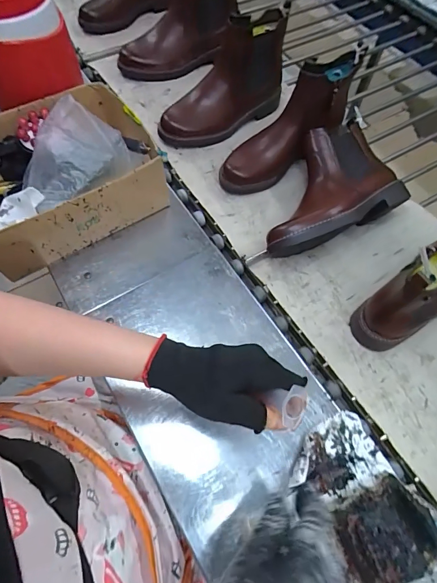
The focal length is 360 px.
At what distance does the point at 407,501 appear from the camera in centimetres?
33.8

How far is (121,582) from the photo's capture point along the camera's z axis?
0.283 metres

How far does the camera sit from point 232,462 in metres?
0.425

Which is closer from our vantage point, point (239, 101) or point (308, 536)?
point (308, 536)

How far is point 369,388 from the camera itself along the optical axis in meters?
0.493

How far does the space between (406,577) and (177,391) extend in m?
0.266

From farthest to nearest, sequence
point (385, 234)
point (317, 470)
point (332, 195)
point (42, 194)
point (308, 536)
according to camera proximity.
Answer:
point (385, 234) → point (332, 195) → point (42, 194) → point (317, 470) → point (308, 536)

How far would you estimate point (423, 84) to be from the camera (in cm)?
80.0

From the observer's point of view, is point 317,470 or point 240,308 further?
point 240,308

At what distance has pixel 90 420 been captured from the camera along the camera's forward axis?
1.328 feet

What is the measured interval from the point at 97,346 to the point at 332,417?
29.9 centimetres

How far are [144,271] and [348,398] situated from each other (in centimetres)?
33.7

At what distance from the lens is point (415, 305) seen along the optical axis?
42.9 centimetres

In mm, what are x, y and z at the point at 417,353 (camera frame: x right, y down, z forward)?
(285, 89, 516)

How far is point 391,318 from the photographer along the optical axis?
0.473 meters

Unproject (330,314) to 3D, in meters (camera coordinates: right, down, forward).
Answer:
(0.168, 0.034, 0.541)

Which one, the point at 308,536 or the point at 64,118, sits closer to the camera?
the point at 308,536

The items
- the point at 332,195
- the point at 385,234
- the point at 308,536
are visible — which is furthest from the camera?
the point at 385,234

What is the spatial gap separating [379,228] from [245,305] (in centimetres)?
29.4

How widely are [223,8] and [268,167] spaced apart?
379 millimetres

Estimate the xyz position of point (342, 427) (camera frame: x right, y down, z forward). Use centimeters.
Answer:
(15.1, 16.5, 43.8)

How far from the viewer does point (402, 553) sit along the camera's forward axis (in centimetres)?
32.8

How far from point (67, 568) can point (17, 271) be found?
0.378m
